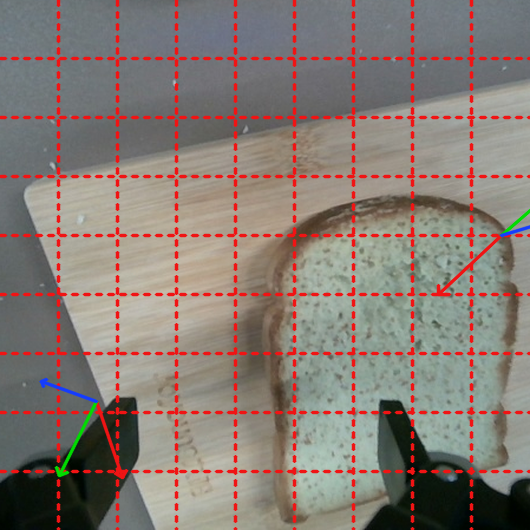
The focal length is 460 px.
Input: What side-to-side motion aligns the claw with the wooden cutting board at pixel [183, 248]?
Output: Left 0.030 m
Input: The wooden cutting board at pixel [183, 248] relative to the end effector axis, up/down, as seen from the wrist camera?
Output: Up 0.058 m
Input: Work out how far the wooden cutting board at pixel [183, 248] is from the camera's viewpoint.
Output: About 0.175 m
